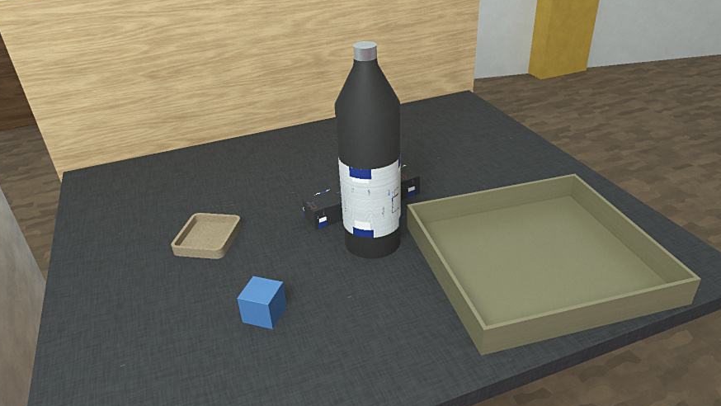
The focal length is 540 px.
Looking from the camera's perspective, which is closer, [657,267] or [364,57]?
[364,57]

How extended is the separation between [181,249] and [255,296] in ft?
0.672

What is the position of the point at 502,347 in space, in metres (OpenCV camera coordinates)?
(0.173, 0.176, 0.660)

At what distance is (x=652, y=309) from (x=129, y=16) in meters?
0.979

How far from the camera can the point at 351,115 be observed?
696 mm

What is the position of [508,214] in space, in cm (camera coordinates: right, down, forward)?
(24.4, 1.8, 89.6)

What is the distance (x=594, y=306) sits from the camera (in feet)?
2.176

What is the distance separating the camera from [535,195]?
2.994 feet

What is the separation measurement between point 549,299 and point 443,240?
0.605ft

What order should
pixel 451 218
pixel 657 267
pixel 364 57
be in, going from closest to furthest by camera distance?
pixel 364 57
pixel 657 267
pixel 451 218

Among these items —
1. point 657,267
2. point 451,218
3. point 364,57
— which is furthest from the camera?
point 451,218

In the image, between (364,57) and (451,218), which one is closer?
(364,57)

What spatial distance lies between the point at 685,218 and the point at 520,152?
1141 mm

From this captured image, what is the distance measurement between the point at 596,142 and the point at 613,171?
0.816 feet

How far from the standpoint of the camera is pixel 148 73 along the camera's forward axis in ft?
3.472

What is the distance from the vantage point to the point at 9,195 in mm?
2201

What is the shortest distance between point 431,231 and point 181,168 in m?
0.531

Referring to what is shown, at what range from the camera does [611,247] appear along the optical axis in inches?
31.94

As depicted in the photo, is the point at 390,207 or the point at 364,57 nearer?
the point at 364,57

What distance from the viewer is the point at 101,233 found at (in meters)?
0.905

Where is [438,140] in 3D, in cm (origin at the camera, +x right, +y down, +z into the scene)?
(16.3, -13.0, 113.3)

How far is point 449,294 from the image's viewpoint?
2.410 ft

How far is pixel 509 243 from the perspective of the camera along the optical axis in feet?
2.730
